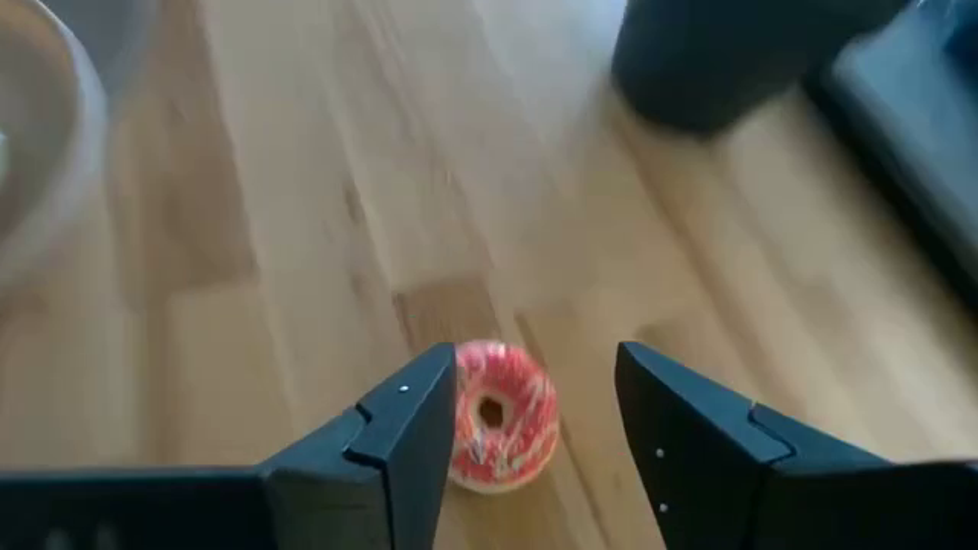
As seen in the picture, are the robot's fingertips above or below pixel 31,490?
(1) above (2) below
1

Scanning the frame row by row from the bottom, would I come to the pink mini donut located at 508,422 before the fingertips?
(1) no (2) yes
2

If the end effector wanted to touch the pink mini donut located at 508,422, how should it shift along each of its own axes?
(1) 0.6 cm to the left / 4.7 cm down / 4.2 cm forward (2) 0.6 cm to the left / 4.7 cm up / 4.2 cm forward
1

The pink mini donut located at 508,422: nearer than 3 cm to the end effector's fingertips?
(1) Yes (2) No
2

